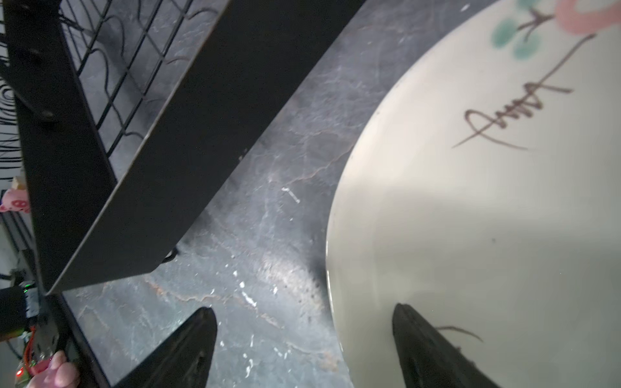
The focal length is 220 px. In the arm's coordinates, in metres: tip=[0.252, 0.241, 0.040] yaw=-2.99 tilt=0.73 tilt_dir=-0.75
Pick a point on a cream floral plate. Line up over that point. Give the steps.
Cream floral plate: pixel (487, 201)
Where the gripper would land: (329, 292)
Error right in the picture ≈ 0.072 m
Error up in the picture ≈ 0.047 m
Picture right, in the arm's axes = (cos(yaw), sin(yaw)) = (cos(-2.99), sin(-2.99)) = (-0.989, -0.151)
Picture up, in the arm's axes = (-sin(yaw), cos(yaw)) = (0.151, -0.989)
Move = error right * picture right + error up * picture up = 0.072 * (-0.989, -0.151) + 0.047 * (0.151, -0.989) = (-0.064, -0.057) m
New position = tip + move = (0.252, 0.241) + (-0.064, -0.057) = (0.188, 0.184) m
Distance to move = sqrt((-0.064)^2 + (-0.057)^2) = 0.086 m
Already lined up (within 0.02 m)? 0.086 >= 0.02, so no
